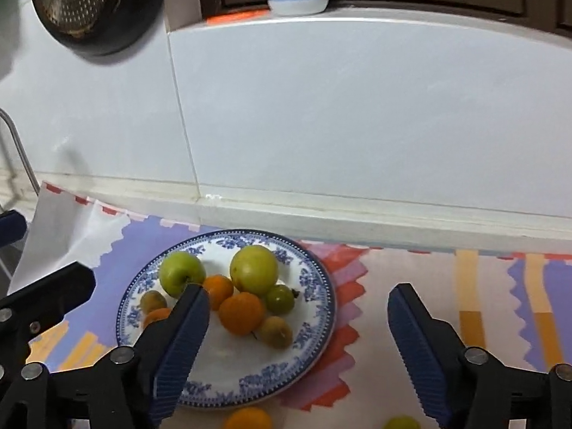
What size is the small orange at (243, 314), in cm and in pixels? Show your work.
Actual size: about 3.4 cm
Opposite edges: (230, 297), (254, 329)
Size in pixels = sqrt((254 - 230)^2 + (329 - 297)^2) = 40 px
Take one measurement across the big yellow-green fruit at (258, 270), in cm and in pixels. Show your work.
Actual size: about 4.6 cm
Opposite edges: (230, 262), (277, 276)
Size in pixels = sqrt((277 - 230)^2 + (276 - 262)^2) = 49 px
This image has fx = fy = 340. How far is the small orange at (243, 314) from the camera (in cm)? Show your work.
Distance = focal length * actual size / size in pixels = 340 * 3.4 / 40 = 28.9 cm
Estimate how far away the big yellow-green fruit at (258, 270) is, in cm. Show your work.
Distance = focal length * actual size / size in pixels = 340 * 4.6 / 49 = 31.9 cm
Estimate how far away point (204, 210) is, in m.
0.40
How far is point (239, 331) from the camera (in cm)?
27.2
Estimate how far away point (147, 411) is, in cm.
5.9
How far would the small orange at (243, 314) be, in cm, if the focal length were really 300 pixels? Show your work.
Distance = focal length * actual size / size in pixels = 300 * 3.4 / 40 = 25.5 cm
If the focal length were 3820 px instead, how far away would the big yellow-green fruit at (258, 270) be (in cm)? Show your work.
Distance = focal length * actual size / size in pixels = 3820 * 4.6 / 49 = 358.6 cm
